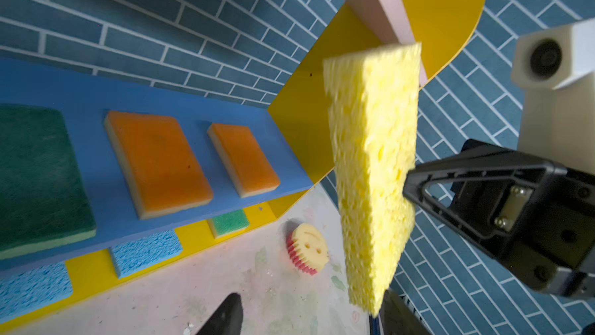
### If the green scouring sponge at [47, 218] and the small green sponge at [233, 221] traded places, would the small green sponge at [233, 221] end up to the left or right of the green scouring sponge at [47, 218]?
Left

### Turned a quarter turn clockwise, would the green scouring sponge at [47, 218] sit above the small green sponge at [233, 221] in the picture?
Yes

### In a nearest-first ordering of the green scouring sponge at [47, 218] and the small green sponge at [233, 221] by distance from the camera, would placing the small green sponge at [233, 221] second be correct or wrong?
Correct

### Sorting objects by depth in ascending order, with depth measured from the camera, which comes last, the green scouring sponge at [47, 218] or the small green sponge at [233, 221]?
The small green sponge

